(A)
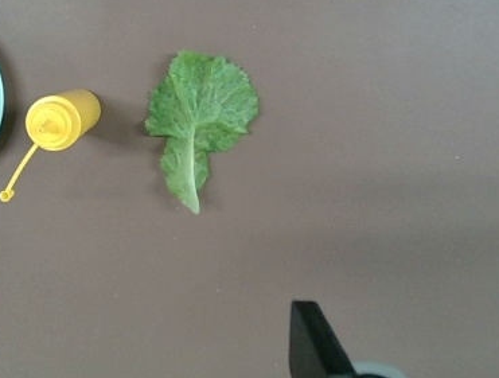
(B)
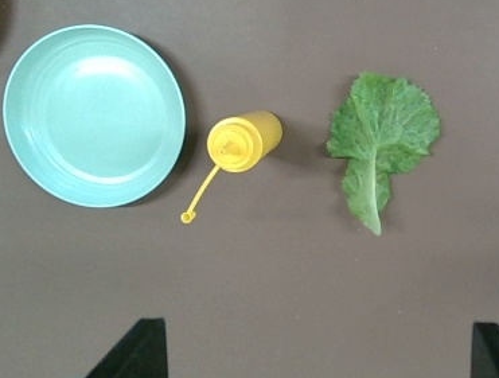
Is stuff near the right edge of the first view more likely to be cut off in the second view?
yes

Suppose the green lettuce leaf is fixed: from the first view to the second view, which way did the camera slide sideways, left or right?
left

